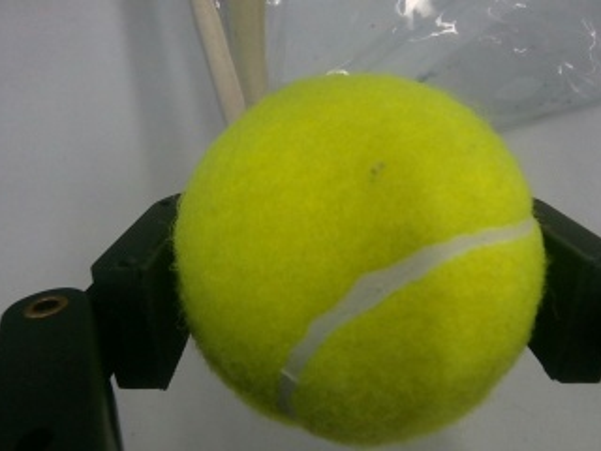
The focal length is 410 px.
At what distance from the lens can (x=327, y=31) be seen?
19.7 centimetres

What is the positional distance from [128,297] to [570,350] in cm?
7.9

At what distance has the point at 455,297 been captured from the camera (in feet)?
0.168

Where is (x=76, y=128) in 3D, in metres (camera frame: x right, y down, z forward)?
(-0.106, -0.046, 0.196)

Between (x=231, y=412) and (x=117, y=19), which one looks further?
(x=117, y=19)

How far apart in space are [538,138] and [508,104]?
20 mm

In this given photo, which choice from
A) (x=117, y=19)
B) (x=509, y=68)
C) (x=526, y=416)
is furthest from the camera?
(x=117, y=19)

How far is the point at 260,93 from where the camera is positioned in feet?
0.620

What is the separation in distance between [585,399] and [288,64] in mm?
182

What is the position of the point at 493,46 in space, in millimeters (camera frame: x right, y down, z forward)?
(90, -84, 186)

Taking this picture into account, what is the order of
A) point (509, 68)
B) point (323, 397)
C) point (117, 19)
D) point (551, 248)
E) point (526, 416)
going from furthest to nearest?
point (117, 19) > point (509, 68) > point (526, 416) > point (551, 248) > point (323, 397)

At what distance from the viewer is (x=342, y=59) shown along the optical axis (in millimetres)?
191

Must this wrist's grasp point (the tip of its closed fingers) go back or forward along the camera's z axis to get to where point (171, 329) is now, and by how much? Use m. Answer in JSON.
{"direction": "back", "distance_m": 0.032}

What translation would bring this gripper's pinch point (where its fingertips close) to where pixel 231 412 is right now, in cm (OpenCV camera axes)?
(-3.8, 6.3, 4.0)

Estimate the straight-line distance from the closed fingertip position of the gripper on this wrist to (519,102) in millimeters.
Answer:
123

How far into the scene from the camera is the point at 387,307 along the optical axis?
0.166ft

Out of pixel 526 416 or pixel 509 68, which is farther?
pixel 509 68

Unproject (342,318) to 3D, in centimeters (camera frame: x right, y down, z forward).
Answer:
(0.5, 1.2, 5.1)

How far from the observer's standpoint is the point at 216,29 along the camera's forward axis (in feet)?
0.632

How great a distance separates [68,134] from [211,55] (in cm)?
7.7

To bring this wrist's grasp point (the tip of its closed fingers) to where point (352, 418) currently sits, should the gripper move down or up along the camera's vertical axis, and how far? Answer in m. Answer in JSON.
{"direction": "down", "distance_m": 0.020}

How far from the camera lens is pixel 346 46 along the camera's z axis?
193 millimetres

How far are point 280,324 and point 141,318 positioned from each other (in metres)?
0.032

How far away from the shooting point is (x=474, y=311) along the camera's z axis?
5.2 cm

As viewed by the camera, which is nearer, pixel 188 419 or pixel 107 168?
pixel 188 419

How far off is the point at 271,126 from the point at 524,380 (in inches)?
5.51

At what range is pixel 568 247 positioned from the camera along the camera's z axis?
0.238 ft
